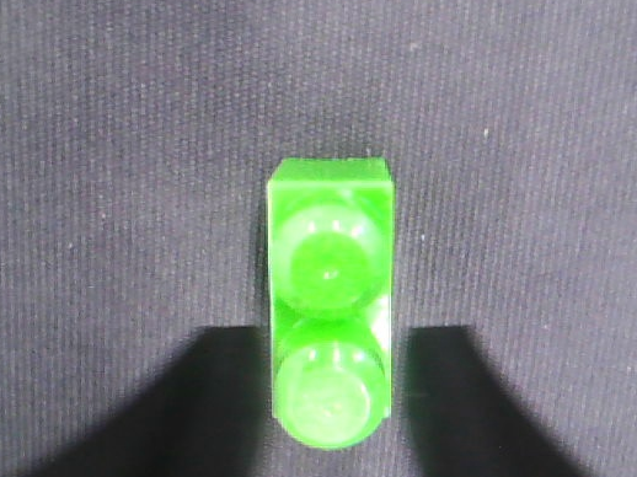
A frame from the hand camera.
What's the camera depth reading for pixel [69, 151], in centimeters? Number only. 18.2
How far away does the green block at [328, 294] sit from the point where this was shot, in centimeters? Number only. 13.6
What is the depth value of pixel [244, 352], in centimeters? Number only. 9.8
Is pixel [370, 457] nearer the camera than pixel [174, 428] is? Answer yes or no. No
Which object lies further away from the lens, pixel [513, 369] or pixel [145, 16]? pixel [513, 369]
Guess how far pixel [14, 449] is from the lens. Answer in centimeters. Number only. 21.0
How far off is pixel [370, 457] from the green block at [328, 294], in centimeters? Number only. 9.4
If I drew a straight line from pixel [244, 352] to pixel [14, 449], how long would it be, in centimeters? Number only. 15.2
